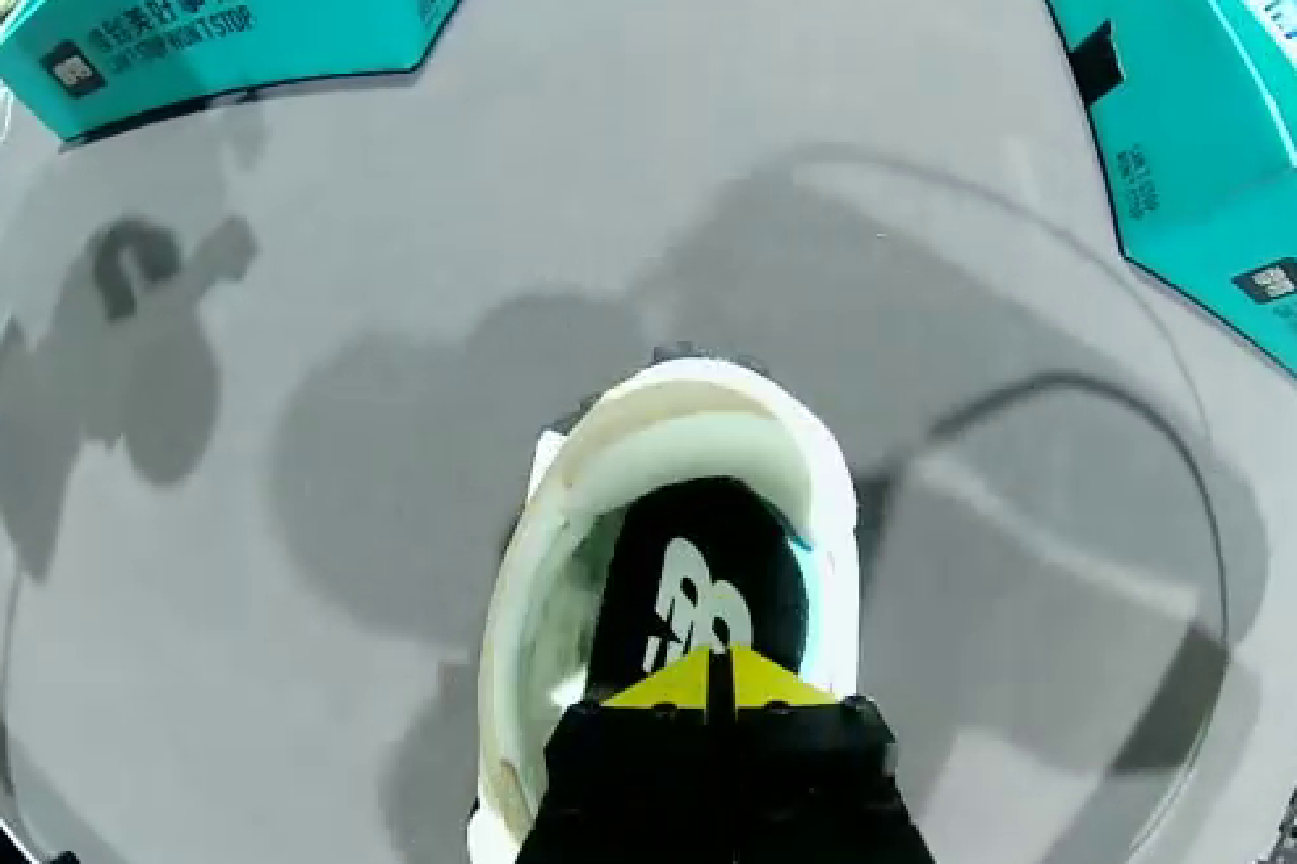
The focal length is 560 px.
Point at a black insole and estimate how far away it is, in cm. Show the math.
Pixel: (704, 576)
Edges: (605, 596), (797, 566)
Size in pixels = sqrt((797 - 605)^2 + (596 - 566)^2) = 194 px
True size: about 4.3 cm
Distance = focal length * true size / size in pixels = 560 * 4.3 / 194 = 12.4 cm
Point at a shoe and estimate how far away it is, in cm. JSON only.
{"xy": [594, 592], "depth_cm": 11.7}
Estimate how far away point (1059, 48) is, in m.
0.281
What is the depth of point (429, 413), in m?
0.181
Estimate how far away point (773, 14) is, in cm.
23.0
